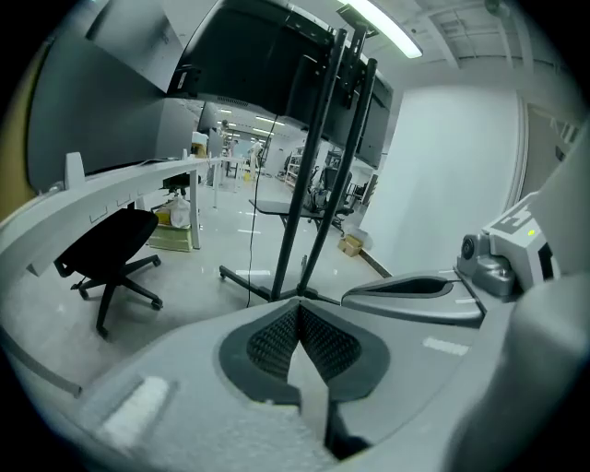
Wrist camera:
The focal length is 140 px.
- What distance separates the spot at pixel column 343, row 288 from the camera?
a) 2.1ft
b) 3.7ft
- b)
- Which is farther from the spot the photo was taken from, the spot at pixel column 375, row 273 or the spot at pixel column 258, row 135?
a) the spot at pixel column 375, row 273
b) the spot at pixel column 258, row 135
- b)
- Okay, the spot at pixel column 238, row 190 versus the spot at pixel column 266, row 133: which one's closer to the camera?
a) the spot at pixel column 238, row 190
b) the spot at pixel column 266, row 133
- a)
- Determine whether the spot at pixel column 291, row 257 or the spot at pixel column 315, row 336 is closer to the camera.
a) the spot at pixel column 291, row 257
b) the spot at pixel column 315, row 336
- b)
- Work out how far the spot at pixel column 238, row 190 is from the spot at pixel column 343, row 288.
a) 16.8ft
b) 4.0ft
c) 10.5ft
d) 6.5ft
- c)
